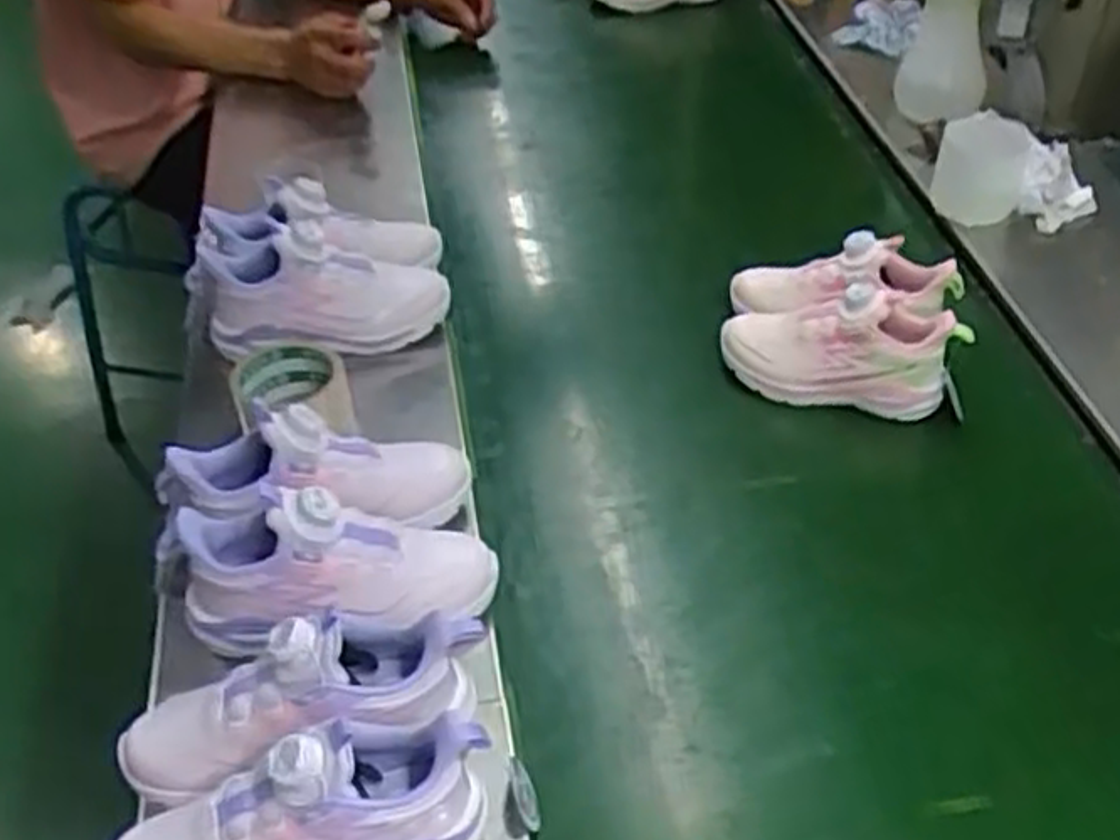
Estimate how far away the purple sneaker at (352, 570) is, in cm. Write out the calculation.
Edges: (185, 609), (495, 554)
True size across the view ~ 21.5 cm
Size in the image = sqrt((495 - 185)**2 + (609 - 554)**2) = 315 px
Focal length ~ 1110 px
Depth = focal length * true size / size in the image = 1110 * 21.5 / 315 = 75.8 cm
